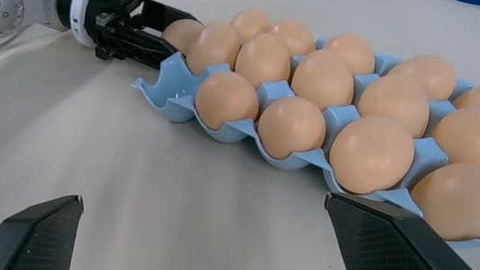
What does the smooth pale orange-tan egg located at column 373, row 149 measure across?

4.5 centimetres.

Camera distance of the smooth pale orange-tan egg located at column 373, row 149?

18.3 centimetres.

